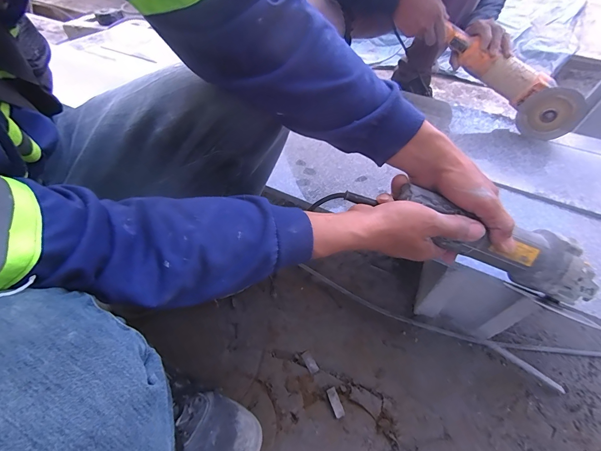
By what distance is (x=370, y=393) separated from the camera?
525 mm

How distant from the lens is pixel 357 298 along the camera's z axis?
0.648 m

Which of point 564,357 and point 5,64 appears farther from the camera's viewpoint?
point 564,357

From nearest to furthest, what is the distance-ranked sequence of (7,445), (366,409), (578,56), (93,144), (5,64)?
(7,445)
(5,64)
(93,144)
(366,409)
(578,56)

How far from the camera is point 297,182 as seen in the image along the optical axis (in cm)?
57.0

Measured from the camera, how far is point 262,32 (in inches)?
11.62

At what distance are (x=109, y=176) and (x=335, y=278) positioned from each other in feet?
1.593

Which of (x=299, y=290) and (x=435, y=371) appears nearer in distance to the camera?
(x=435, y=371)

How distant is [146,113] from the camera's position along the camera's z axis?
360 millimetres

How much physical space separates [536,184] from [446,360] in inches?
14.27

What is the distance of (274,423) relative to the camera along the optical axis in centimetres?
49.4

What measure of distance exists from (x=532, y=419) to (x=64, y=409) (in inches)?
26.74

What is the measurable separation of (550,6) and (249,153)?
230.4cm

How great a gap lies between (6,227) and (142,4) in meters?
0.228

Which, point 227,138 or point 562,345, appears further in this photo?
point 562,345

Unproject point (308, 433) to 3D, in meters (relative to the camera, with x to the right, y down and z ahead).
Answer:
(0.012, 0.340, 0.485)

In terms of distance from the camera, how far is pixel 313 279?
0.680 metres

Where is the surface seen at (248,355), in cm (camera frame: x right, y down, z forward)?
(-10.0, 24.5, 56.1)

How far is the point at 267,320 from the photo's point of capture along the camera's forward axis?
24.01 inches

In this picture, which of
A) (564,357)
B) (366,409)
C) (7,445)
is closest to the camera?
(7,445)

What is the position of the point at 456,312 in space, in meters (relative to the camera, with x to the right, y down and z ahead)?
(0.284, 0.160, 0.568)

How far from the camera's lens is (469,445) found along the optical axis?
1.613 ft

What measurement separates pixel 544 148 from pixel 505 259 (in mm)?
462
